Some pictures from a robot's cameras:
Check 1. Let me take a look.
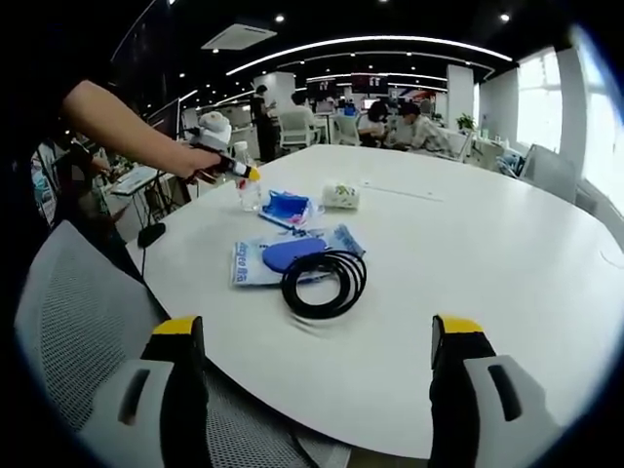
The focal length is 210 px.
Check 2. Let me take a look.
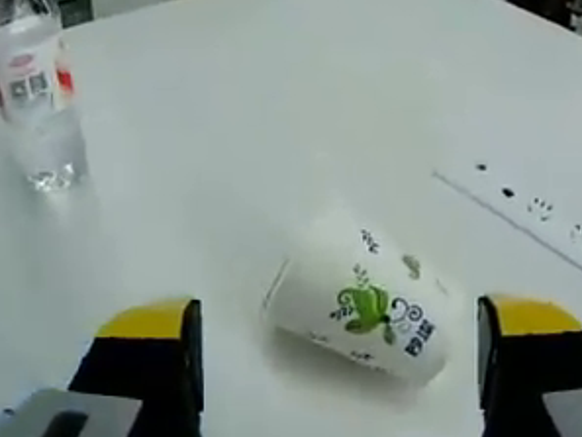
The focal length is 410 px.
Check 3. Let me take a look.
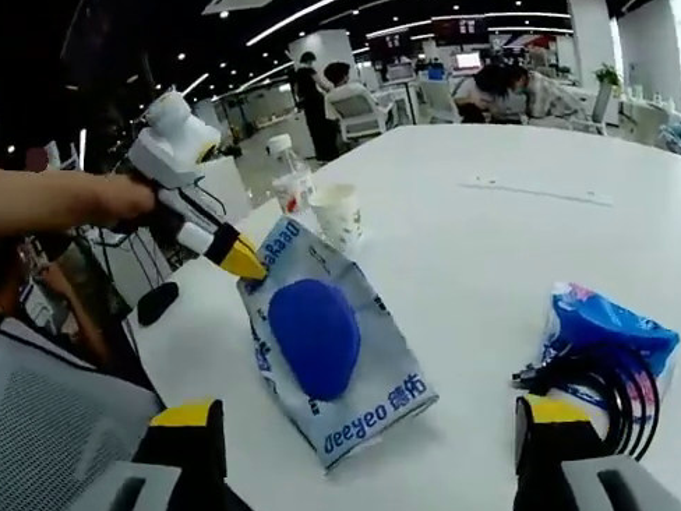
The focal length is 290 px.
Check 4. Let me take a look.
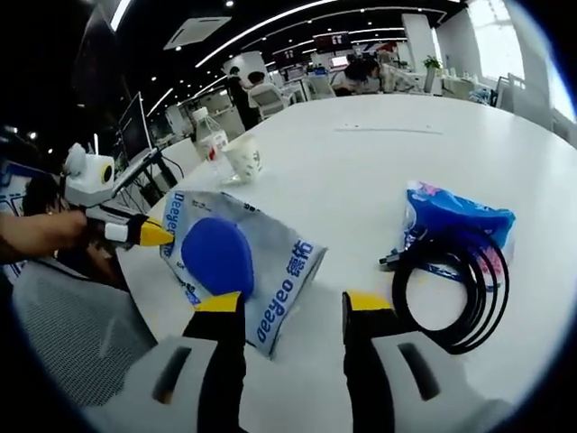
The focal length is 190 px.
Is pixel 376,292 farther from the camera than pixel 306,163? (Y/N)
N

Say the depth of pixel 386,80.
about 160.9 centimeters

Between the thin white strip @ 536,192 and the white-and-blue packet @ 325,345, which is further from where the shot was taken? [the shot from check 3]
the thin white strip

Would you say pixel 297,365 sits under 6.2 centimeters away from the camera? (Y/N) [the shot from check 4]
N

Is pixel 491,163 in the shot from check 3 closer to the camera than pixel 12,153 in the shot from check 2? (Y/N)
N

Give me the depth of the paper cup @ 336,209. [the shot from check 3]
about 39.3 centimeters

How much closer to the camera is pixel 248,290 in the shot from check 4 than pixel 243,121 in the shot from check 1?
471.7 centimeters

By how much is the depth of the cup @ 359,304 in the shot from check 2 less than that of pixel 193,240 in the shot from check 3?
6.6 centimeters

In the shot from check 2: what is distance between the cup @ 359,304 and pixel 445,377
about 8.1 centimeters

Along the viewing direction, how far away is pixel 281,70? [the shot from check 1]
about 466.1 centimeters

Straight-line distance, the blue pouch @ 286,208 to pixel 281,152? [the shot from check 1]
about 334.2 centimeters

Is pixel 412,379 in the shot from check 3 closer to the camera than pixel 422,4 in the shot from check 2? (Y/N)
Y

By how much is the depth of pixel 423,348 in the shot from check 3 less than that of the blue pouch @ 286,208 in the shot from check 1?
22.0 centimeters

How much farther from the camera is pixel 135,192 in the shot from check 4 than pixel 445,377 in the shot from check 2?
107.8 centimeters

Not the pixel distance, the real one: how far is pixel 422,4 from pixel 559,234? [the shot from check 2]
about 50.4 centimeters

